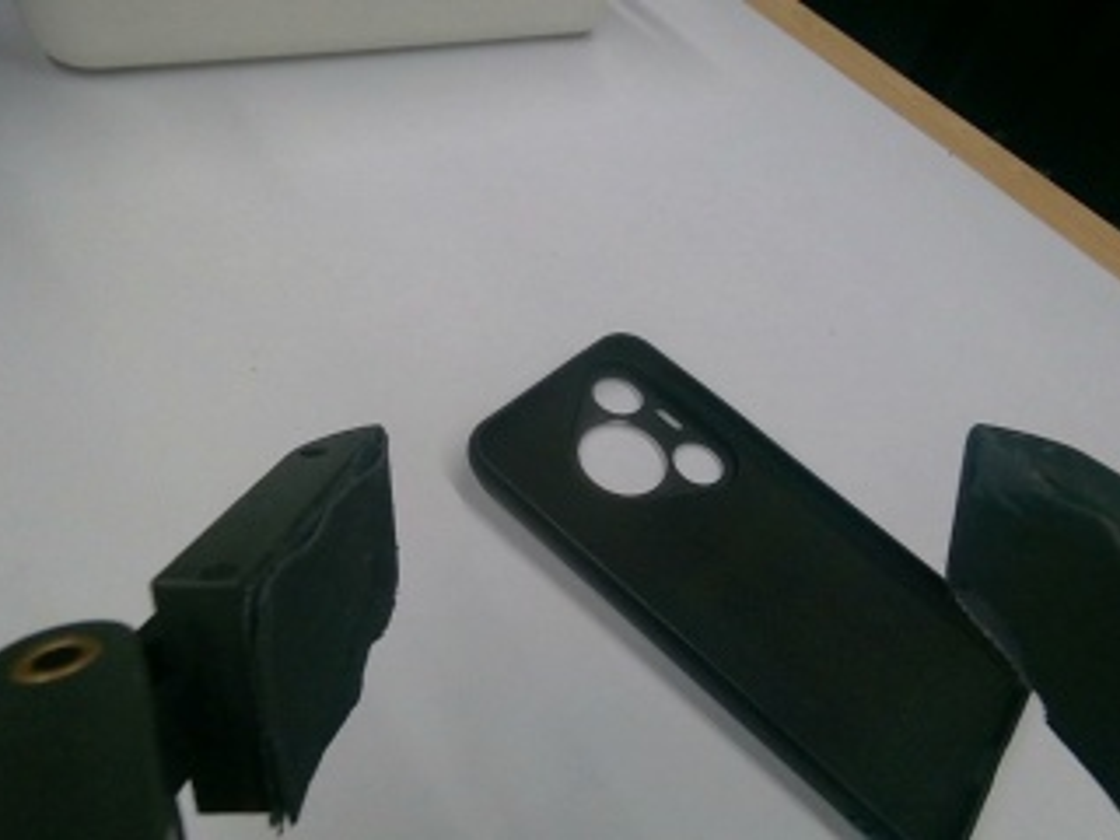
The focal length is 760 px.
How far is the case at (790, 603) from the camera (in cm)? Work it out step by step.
Real size ≈ 17.1 cm
Opposite edges: (546, 379), (990, 786)
Apparent size = √((990 − 546)² + (786 − 379)²) = 602 px
Depth = focal length × real size ÷ apparent size = 760 × 17.1 ÷ 602 = 21.6 cm
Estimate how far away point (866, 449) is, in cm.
26.9
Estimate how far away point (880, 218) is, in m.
0.37
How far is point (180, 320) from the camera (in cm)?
23.6
